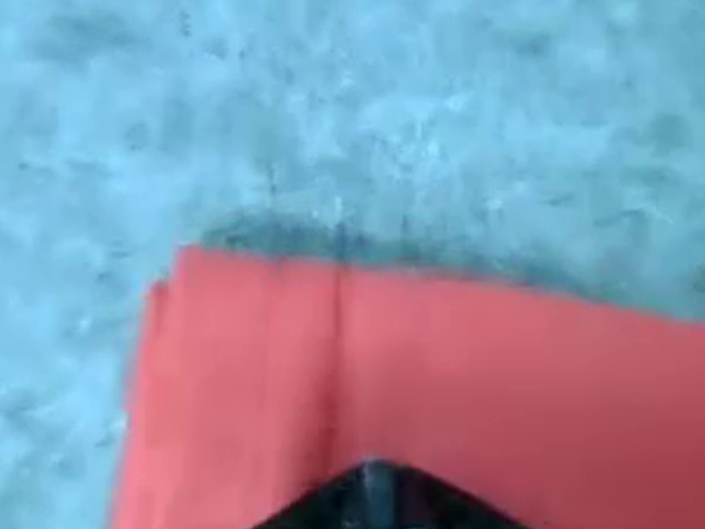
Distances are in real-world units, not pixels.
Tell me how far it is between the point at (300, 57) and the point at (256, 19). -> ~0.006 metres
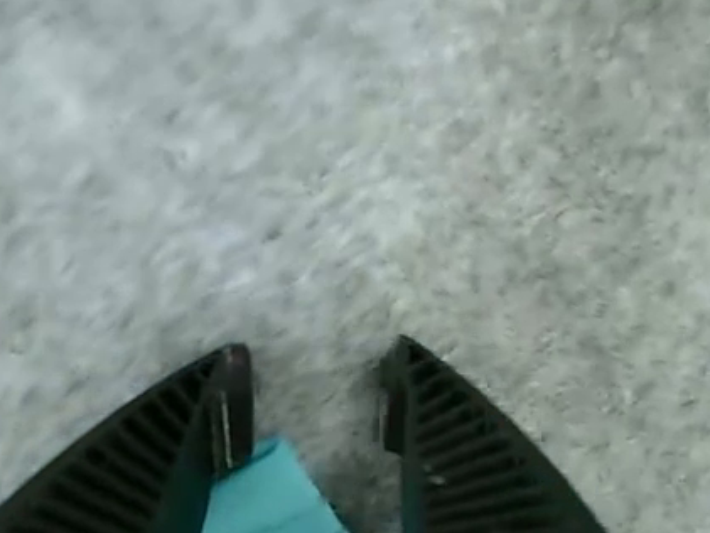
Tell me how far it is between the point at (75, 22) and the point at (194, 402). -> ~0.055 metres
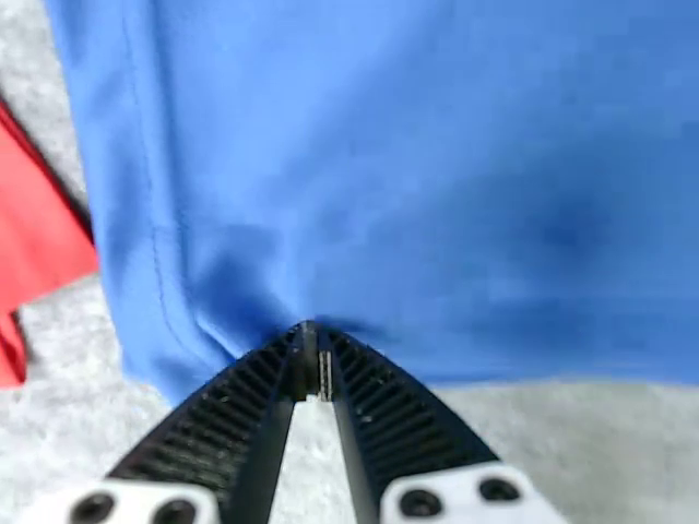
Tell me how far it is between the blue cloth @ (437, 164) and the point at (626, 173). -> ~0.047 metres
